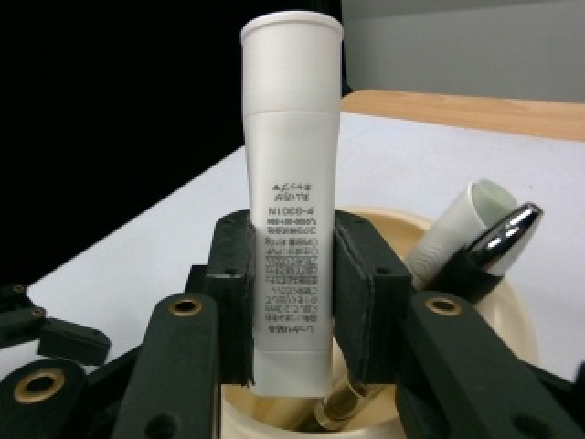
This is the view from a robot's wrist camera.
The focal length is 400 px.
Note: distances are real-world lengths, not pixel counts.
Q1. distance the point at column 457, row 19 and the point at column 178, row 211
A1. 1.275 m

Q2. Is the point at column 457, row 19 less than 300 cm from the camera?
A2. yes

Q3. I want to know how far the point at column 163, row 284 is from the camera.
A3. 0.297 m

